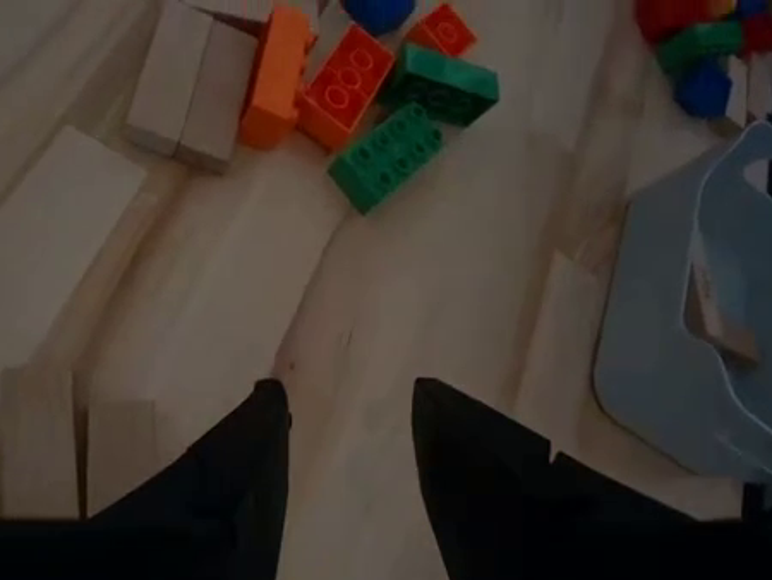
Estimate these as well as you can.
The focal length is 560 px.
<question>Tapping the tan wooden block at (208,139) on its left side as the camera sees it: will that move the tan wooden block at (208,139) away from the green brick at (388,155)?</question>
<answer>No</answer>
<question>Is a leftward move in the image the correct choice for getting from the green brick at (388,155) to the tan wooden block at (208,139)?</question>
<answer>Yes</answer>
